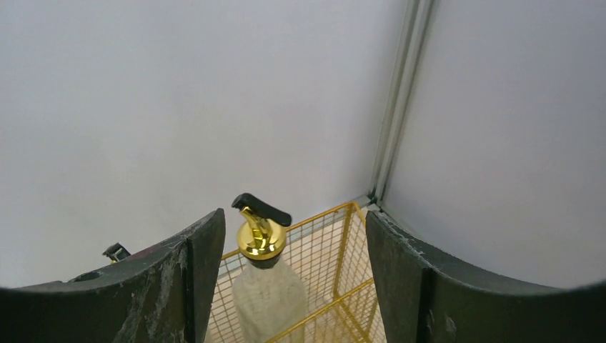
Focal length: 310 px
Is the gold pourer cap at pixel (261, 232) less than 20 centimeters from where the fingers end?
yes
